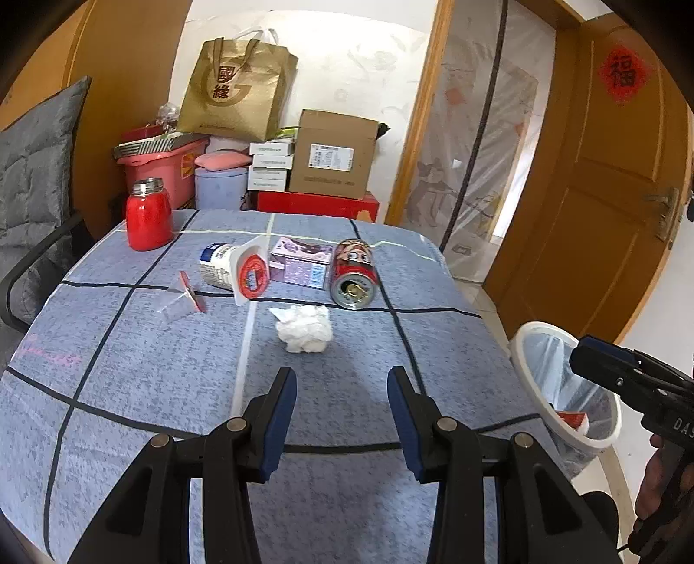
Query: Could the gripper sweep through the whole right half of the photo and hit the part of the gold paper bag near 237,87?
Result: No.
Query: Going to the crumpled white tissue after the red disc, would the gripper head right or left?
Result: Right.
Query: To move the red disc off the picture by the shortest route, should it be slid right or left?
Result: Left.
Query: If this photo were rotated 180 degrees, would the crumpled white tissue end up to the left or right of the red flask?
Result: Left.
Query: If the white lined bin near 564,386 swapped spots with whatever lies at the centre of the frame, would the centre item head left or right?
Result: Right.
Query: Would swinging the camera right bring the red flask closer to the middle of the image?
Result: No.
